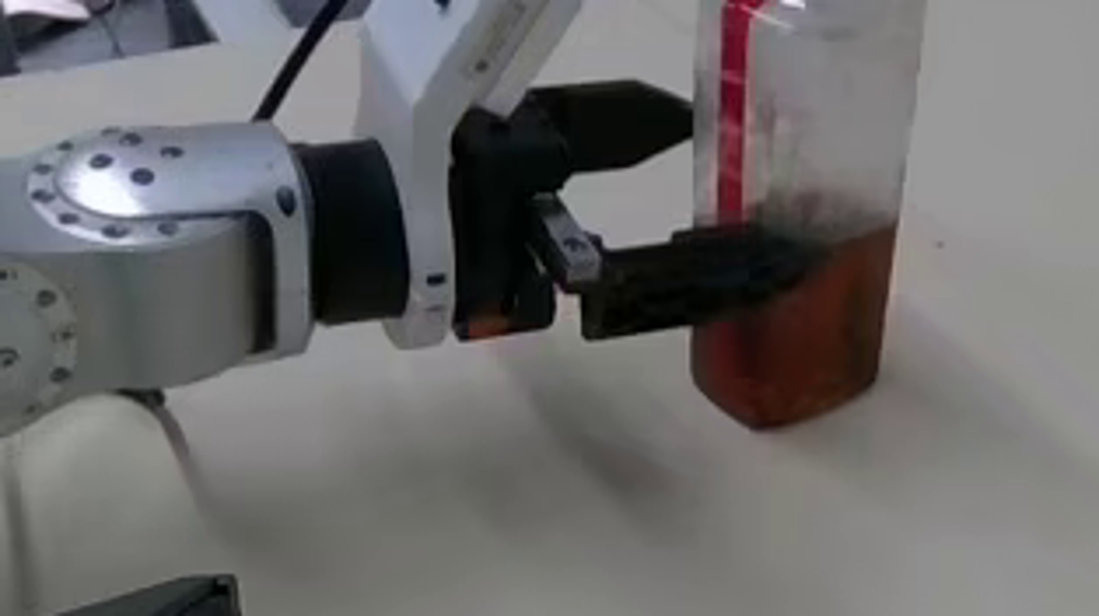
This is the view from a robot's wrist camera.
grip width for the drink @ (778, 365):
6.1 centimeters
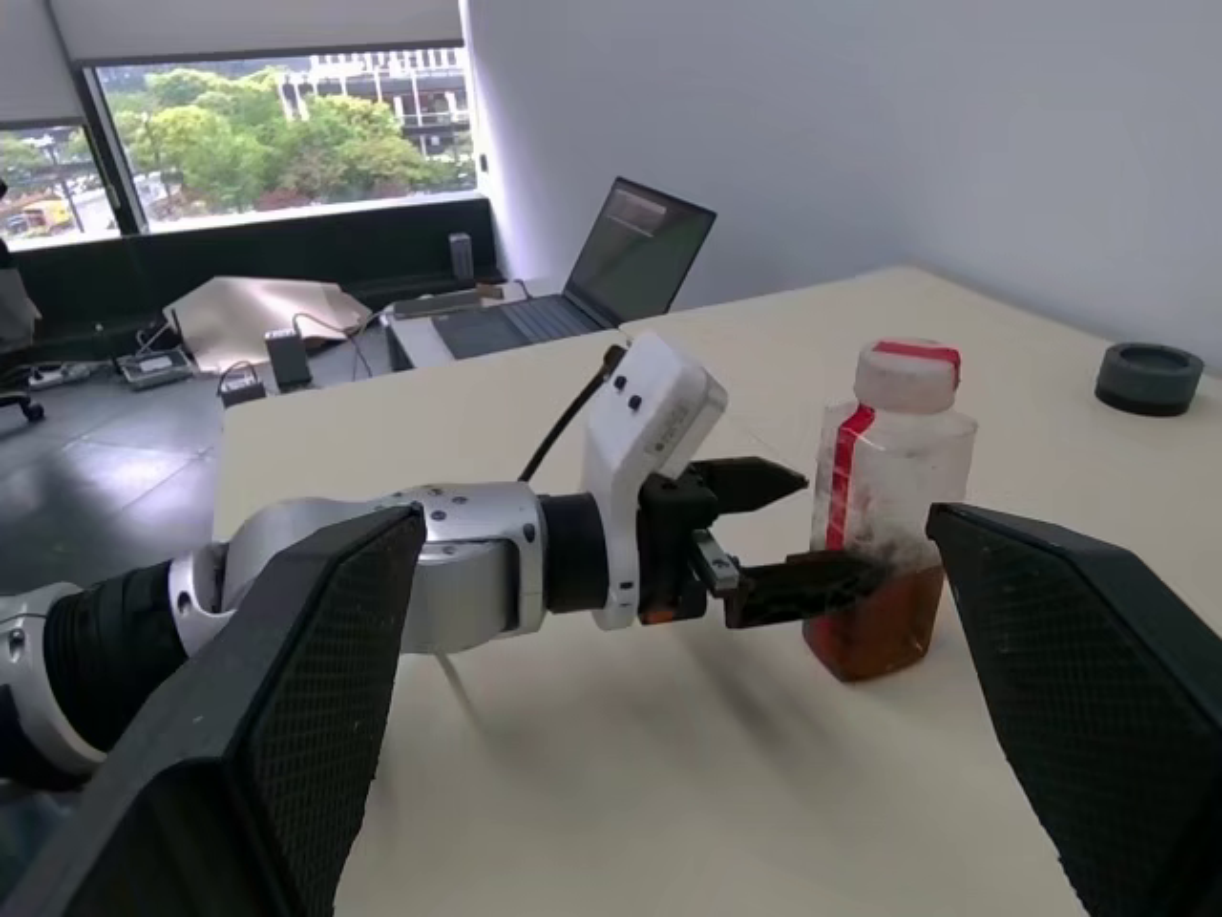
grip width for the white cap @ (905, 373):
3.6 centimeters
